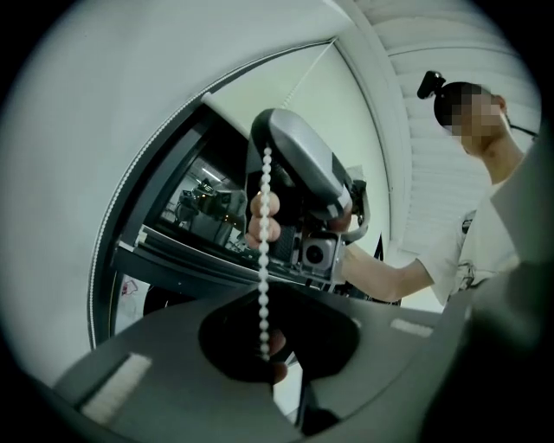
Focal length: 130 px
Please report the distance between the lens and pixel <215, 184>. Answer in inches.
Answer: 10.5 in
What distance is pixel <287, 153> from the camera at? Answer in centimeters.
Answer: 7.2 cm
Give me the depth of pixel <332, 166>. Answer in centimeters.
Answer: 8.6 cm
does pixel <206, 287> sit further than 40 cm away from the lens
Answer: no
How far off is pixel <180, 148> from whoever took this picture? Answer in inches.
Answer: 7.5 in
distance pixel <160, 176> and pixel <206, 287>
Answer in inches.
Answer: 10.0 in
